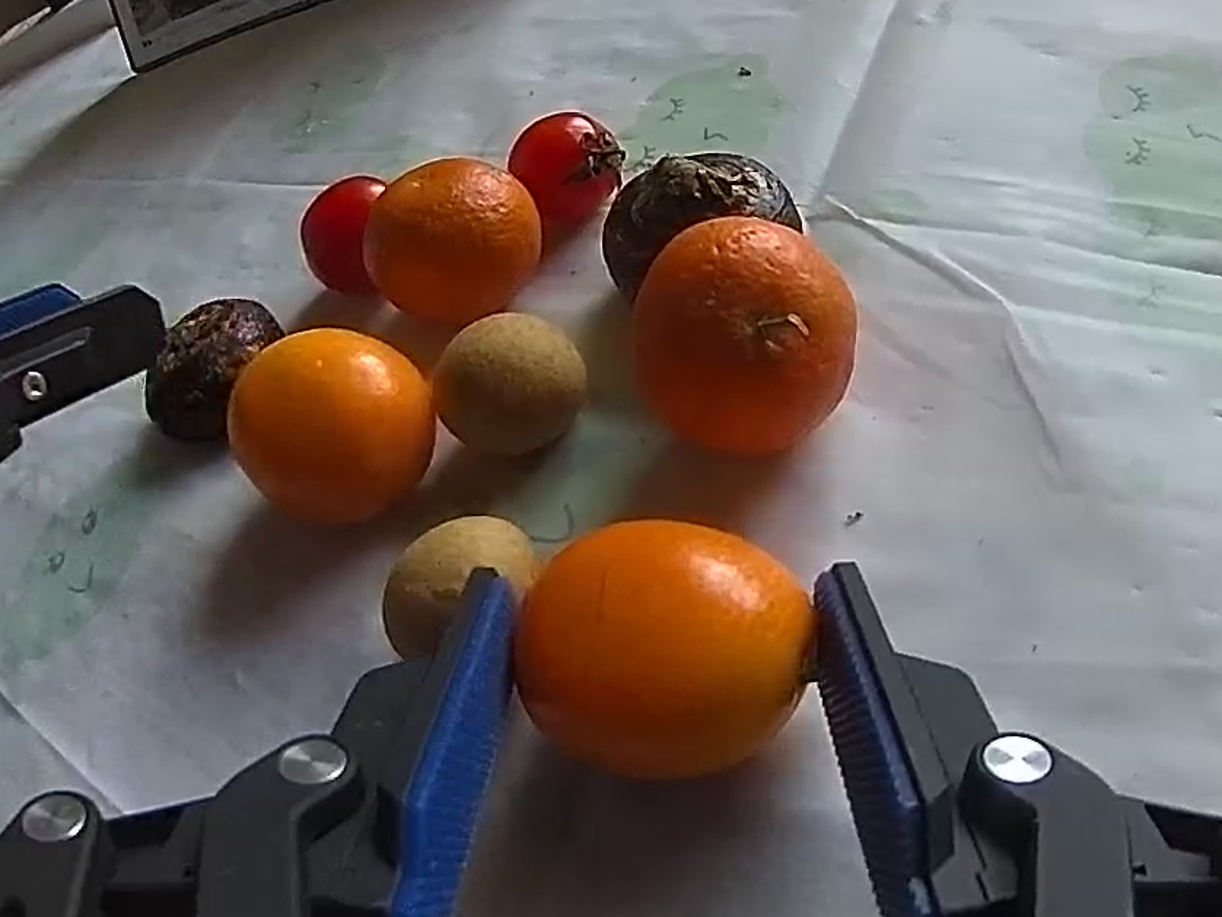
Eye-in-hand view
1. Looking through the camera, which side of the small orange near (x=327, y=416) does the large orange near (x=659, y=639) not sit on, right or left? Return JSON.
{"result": "left"}
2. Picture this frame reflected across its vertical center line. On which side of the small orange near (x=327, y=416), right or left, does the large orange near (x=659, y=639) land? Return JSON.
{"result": "left"}
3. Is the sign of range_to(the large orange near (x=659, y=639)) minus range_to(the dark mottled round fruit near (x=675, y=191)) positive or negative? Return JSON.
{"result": "negative"}
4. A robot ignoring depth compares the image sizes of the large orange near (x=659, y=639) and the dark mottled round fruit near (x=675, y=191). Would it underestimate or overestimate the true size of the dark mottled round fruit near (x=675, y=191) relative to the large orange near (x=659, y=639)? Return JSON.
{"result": "underestimate"}
